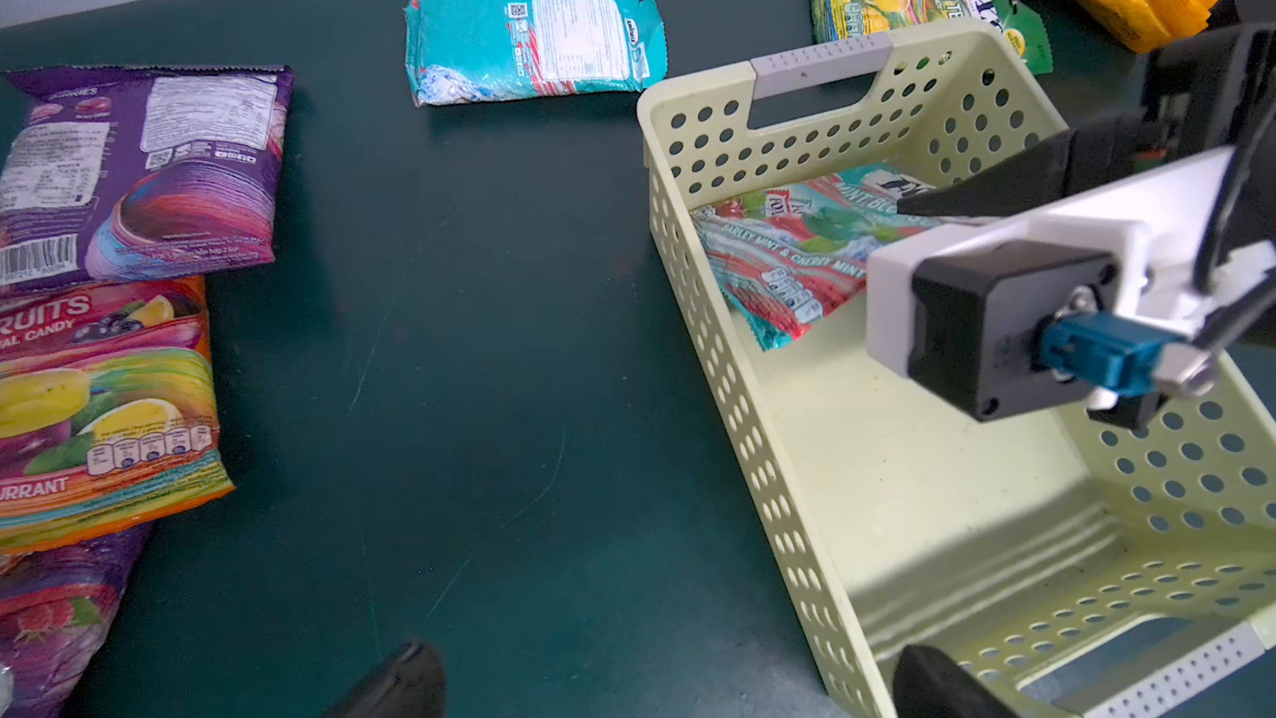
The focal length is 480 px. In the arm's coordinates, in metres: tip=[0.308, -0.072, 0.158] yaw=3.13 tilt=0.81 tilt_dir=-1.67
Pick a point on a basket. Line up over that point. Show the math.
Basket: at (999, 541)
Going straight down, the gripper lands at: (643, 619)
Offset right in the picture ~ 0.192 m
Offset up in the picture ~ 0.035 m
Picture right, in the arm's axes = (cos(yaw), sin(yaw)) = (cos(3.13), sin(3.13)) = (-1.000, 0.012)
Picture up, in the arm's axes = (-sin(yaw), cos(yaw)) = (-0.012, -1.000)
Move = offset right * picture right + offset up * picture up = 0.192 * (-1.000, 0.012) + 0.035 * (-0.012, -1.000) = (-0.192, -0.033) m
Goal = tip + move = (0.308, -0.072) + (-0.192, -0.033) = (0.116, -0.105) m
Length of the move = sqrt((-0.192)**2 + (-0.033)**2) = 0.195 m
Lined up to begin with (within 0.02 m)? 0.195 >= 0.02, so no
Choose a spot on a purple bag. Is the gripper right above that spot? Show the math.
Purple bag: at (140, 176)
Going straight down, the gripper lands at: (643, 619)
Offset right in the picture ~ -0.271 m
Offset up in the picture ~ 0.206 m
Picture right, in the arm's axes = (cos(yaw), sin(yaw)) = (cos(3.13), sin(3.13)) = (-1.000, 0.012)
Picture up, in the arm's axes = (-sin(yaw), cos(yaw)) = (-0.012, -1.000)
Move = offset right * picture right + offset up * picture up = -0.271 * (-1.000, 0.012) + 0.206 * (-0.012, -1.000) = (0.269, -0.209) m
Goal = tip + move = (0.308, -0.072) + (0.269, -0.209) = (0.577, -0.281) m
Length of the move = sqrt(0.269**2 + (-0.209)**2) = 0.341 m
Lined up (within 0.02 m)? 0.341 >= 0.02, so no
